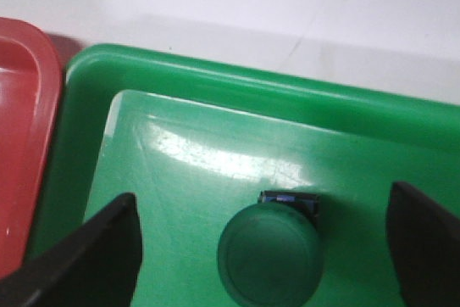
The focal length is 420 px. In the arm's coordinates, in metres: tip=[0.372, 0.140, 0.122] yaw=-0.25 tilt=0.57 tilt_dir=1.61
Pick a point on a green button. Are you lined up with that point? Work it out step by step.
Green button: pixel (270, 251)
Going straight down, the gripper lands at: (285, 211)
Gap right in the picture ≈ -0.006 m
Gap up in the picture ≈ -0.013 m
Picture right, in the arm's axes = (cos(yaw), sin(yaw)) = (cos(-0.25), sin(-0.25)) = (0.969, -0.247)
Picture up, in the arm's axes = (-sin(yaw), cos(yaw)) = (0.247, 0.969)
Move = gap right × picture right + gap up × picture up = -0.006 × (0.969, -0.247) + (-0.013) × (0.247, 0.969) = (-0.009, -0.011) m
Target = tip + move = (0.372, 0.140) + (-0.009, -0.011) = (0.363, 0.129) m
Length of the move = √((-0.009)² + (-0.011)²) = 0.014 m
Lined up (within 0.02 m)? 0.014 < 0.02, so yes
